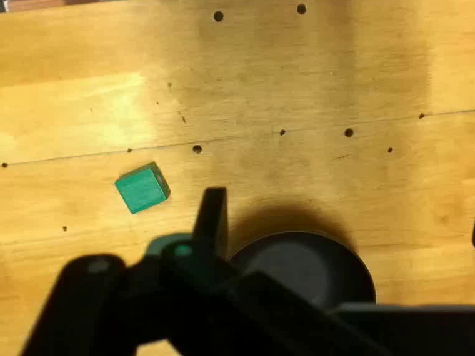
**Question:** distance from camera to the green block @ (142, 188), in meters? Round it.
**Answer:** The camera is 0.47 meters from the green block @ (142, 188).

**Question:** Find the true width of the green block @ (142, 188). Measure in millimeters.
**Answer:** 47 millimeters

